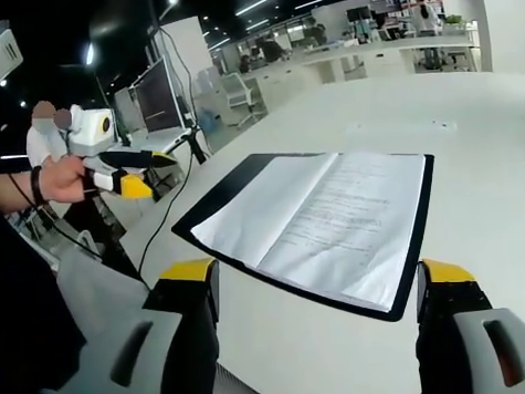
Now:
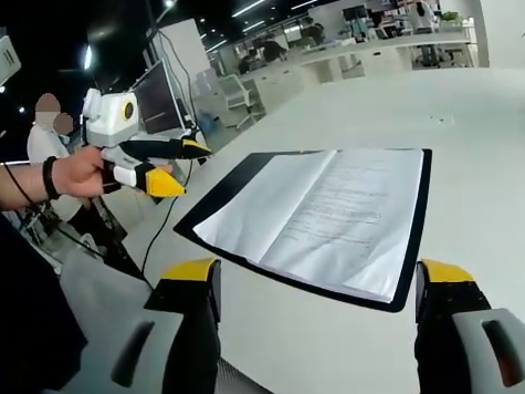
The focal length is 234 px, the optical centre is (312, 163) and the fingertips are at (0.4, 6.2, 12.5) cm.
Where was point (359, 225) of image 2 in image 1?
[359, 232]
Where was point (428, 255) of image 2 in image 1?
[429, 255]
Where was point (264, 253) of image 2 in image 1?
[262, 258]
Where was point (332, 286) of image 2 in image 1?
[330, 293]
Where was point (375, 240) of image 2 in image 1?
[374, 247]
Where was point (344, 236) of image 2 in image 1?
[343, 243]
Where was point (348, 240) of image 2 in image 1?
[347, 247]
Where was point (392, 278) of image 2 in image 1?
[391, 287]
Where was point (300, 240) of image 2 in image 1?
[298, 245]
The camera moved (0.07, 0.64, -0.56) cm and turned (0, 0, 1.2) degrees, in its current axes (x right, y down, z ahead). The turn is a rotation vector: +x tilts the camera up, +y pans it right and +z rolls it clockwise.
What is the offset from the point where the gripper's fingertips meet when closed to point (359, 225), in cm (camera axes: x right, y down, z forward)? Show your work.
Same point in image 1: (359, 232)
Lens distortion: small
With the camera's turn undone = (359, 232) rotated by (0, 0, -1.2) degrees = (360, 231)
Shift in y = 231 - 225 = 6 px, too small to triangulate
Estimated depth ~ 30.6 cm
Right of the camera ~ 6.4 cm
Down from the camera ~ 8.5 cm
Offset = (right, down, depth) - fingertips = (6.4, 8.5, 30.6) - (0.4, 6.2, 12.5) = (6.0, 2.3, 18.1) cm
Between the fingers? no
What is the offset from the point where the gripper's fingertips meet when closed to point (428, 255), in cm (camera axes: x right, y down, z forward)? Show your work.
Same point in image 1: (429, 255)
Lens distortion: too large to triangulate
Estimated depth ~ 23.7 cm
Right of the camera ~ 13.7 cm
Down from the camera ~ 10.9 cm
Offset = (right, down, depth) - fingertips = (13.7, 10.9, 23.7) - (0.4, 6.2, 12.5) = (13.3, 4.7, 11.2) cm
Between the fingers? no
